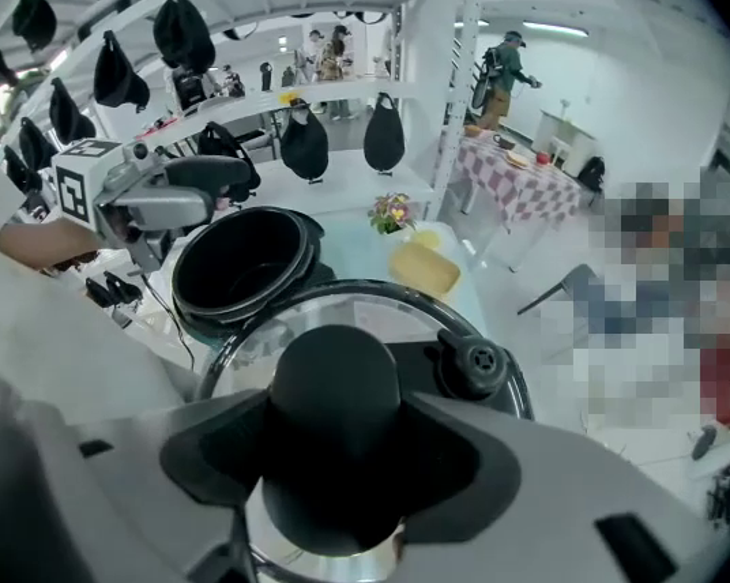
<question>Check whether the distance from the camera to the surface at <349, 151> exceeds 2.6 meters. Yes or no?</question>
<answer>No</answer>
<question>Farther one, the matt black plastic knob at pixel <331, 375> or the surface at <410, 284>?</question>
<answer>The surface at <410, 284></answer>
